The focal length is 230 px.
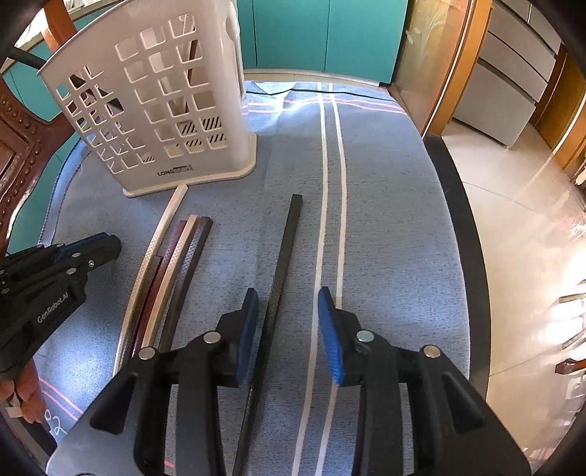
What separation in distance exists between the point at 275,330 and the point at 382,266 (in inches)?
2.88

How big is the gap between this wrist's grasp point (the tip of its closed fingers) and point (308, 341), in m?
0.03

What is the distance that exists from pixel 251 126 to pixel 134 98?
4.79 inches

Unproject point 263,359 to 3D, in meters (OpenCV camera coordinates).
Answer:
(-0.014, 0.065, 0.108)

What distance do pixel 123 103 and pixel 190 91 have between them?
1.86 inches

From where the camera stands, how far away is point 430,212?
137 millimetres

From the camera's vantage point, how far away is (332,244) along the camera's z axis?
0.14 meters

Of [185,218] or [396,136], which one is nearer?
[185,218]

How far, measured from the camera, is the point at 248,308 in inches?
3.94

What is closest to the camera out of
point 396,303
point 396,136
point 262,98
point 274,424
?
point 274,424

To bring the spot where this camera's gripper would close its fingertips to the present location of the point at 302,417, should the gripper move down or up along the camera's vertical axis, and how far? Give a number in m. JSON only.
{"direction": "down", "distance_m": 0.059}

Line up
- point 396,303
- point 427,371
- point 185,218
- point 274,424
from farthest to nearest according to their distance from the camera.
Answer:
point 185,218
point 396,303
point 274,424
point 427,371

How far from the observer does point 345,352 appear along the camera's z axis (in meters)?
0.07

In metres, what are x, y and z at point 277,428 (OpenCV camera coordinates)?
(-0.006, 0.102, 0.089)

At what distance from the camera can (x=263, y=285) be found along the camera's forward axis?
0.13 metres

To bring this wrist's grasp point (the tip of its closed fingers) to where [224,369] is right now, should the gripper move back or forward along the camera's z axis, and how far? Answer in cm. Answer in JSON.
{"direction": "back", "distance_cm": 6.4}

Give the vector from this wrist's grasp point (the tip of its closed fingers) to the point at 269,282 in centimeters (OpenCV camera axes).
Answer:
(-1.3, -1.0, 0.0)

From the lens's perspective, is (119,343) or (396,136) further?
(396,136)

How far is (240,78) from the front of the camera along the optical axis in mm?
125

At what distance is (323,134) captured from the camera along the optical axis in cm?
17.8

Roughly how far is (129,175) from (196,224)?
0.08 m

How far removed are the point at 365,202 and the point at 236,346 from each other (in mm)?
120

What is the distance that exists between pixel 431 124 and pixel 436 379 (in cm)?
97.1

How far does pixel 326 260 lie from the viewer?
0.13m

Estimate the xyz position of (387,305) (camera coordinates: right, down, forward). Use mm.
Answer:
(56, 39, 117)

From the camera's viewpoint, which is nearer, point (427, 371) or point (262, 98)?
point (427, 371)

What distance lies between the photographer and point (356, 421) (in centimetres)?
8.8
